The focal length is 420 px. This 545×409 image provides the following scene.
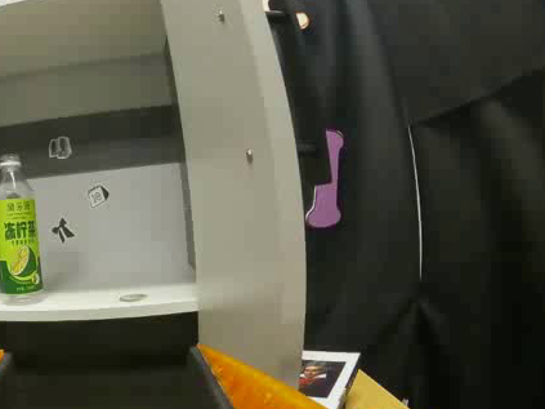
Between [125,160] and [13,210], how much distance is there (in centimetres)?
27.6

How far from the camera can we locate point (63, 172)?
703 millimetres

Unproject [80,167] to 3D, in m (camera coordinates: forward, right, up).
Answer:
(0.709, -0.343, 0.082)

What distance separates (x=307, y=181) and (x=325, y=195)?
7.3 centimetres

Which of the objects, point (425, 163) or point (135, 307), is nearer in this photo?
point (135, 307)

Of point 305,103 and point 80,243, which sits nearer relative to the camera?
point 80,243

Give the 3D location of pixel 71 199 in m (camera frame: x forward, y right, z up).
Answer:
(0.706, -0.362, 0.014)

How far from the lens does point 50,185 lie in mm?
698

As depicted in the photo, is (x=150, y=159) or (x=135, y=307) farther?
(x=150, y=159)

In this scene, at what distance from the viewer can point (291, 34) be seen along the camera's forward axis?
3.532ft

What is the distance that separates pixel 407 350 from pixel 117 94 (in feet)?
3.759

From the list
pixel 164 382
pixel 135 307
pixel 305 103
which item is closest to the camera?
pixel 135 307

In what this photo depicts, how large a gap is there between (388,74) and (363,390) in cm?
95.4

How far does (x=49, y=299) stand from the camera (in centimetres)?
47.3

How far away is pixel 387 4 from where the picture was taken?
3.889ft

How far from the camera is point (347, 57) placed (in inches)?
46.38

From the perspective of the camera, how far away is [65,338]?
0.684 m

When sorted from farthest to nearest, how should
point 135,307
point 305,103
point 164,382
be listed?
1. point 305,103
2. point 164,382
3. point 135,307

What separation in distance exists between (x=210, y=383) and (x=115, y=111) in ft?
2.285

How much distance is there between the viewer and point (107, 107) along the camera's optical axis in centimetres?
71.4

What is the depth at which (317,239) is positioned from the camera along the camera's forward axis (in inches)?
44.53

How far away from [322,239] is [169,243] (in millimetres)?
511

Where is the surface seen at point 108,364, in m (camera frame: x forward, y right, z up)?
(0.702, -0.286, -0.343)
